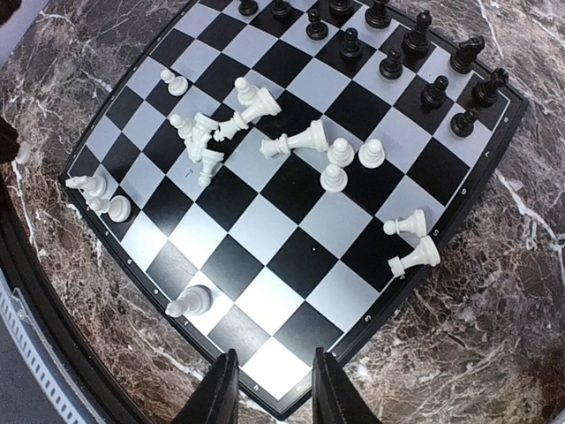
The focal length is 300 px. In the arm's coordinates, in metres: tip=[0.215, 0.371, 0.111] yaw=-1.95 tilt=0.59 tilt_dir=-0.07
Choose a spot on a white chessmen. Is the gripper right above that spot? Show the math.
White chessmen: pixel (415, 224)
Going straight down, the gripper lands at: (303, 314)
Offset right in the image ≈ 0.065 m
Offset up in the image ≈ 0.052 m
Image right, in the arm's axes = (cos(yaw), sin(yaw)) = (cos(-1.95), sin(-1.95)) = (-0.370, -0.929)
Image up, in the arm's axes = (-sin(yaw), cos(yaw)) = (0.929, -0.370)
Move = offset right × image right + offset up × image up = 0.065 × (-0.370, -0.929) + 0.052 × (0.929, -0.370) = (0.024, -0.080) m
New position = tip + move = (0.215, 0.371) + (0.024, -0.080) = (0.239, 0.291) m
Length of the move = √(0.024² + (-0.080)²) = 0.084 m
Lined up (within 0.02 m)? 0.084 ≥ 0.02, so no
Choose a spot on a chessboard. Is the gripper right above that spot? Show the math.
Chessboard: pixel (291, 256)
Going straight down, the gripper lands at: (303, 314)
Offset right in the image ≈ -0.006 m
Offset up in the image ≈ 0.035 m
Image right, in the arm's axes = (cos(yaw), sin(yaw)) = (cos(-1.95), sin(-1.95)) = (-0.370, -0.929)
Image up, in the arm's axes = (-sin(yaw), cos(yaw)) = (0.929, -0.370)
Move = offset right × image right + offset up × image up = -0.006 × (-0.370, -0.929) + 0.035 × (0.929, -0.370) = (0.035, -0.007) m
New position = tip + move = (0.215, 0.371) + (0.035, -0.007) = (0.250, 0.364) m
Length of the move = √(0.035² + (-0.007)²) = 0.036 m
Lined up (within 0.02 m)? 0.036 ≥ 0.02, so no
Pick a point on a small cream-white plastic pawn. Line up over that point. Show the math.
Small cream-white plastic pawn: pixel (340, 154)
Going straight down, the gripper lands at: (303, 314)
Offset right in the image ≈ 0.023 m
Offset up in the image ≈ 0.090 m
Image right, in the arm's axes = (cos(yaw), sin(yaw)) = (cos(-1.95), sin(-1.95)) = (-0.370, -0.929)
Image up, in the arm's axes = (-sin(yaw), cos(yaw)) = (0.929, -0.370)
Move = offset right × image right + offset up × image up = 0.023 × (-0.370, -0.929) + 0.090 × (0.929, -0.370) = (0.075, -0.055) m
New position = tip + move = (0.215, 0.371) + (0.075, -0.055) = (0.290, 0.316) m
Length of the move = √(0.075² + (-0.055)²) = 0.093 m
Lined up before the move (within 0.02 m)? 0.093 ≥ 0.02, so no
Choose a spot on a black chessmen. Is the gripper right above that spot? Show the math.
Black chessmen: pixel (462, 61)
Going straight down, the gripper lands at: (303, 314)
Offset right in the image ≈ 0.113 m
Offset up in the image ≈ 0.158 m
Image right, in the arm's axes = (cos(yaw), sin(yaw)) = (cos(-1.95), sin(-1.95)) = (-0.370, -0.929)
Image up, in the arm's axes = (-sin(yaw), cos(yaw)) = (0.929, -0.370)
Move = offset right × image right + offset up × image up = 0.113 × (-0.370, -0.929) + 0.158 × (0.929, -0.370) = (0.105, -0.163) m
New position = tip + move = (0.215, 0.371) + (0.105, -0.163) = (0.320, 0.208) m
Length of the move = √(0.105² + (-0.163)²) = 0.194 m
Lined up (within 0.02 m)? 0.194 ≥ 0.02, so no
